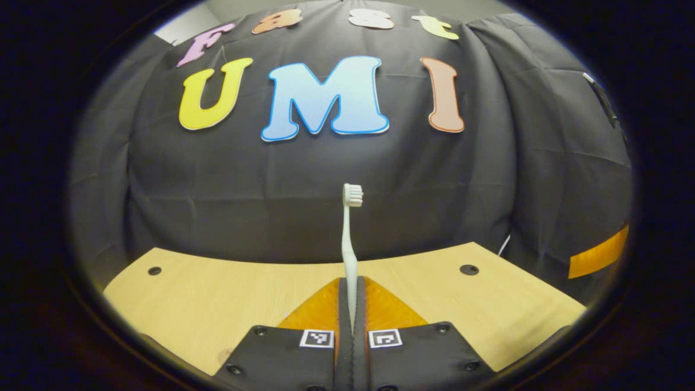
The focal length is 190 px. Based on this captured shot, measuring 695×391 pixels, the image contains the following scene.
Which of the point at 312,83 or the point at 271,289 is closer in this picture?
the point at 271,289

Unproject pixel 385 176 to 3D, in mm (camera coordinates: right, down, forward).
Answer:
(119, -66, 576)

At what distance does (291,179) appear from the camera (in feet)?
1.846

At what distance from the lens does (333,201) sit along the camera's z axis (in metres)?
0.577

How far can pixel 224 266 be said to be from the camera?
45.9 centimetres

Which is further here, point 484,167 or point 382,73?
point 484,167

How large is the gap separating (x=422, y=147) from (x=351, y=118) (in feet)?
0.858

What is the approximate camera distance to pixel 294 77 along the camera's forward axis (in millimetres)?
533

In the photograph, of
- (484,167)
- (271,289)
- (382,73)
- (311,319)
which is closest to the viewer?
(311,319)

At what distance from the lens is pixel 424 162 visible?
0.584 m

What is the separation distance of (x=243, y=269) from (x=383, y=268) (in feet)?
1.357

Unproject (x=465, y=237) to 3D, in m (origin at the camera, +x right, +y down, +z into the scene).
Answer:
(0.487, 0.203, 0.649)

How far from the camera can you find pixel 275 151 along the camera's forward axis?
1.824 ft

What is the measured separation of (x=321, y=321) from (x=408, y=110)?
2.141 ft

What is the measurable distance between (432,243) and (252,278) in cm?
62.4

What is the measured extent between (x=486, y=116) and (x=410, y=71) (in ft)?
1.307

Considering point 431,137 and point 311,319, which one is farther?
point 431,137

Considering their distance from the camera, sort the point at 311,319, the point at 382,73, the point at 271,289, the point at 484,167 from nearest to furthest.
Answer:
the point at 311,319 < the point at 271,289 < the point at 382,73 < the point at 484,167

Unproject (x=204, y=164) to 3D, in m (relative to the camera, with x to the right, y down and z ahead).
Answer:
(-0.534, -0.127, 0.537)

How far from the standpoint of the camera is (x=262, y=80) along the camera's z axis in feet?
1.751

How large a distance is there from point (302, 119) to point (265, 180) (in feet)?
0.832

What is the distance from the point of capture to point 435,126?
0.562 metres

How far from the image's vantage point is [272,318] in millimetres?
284
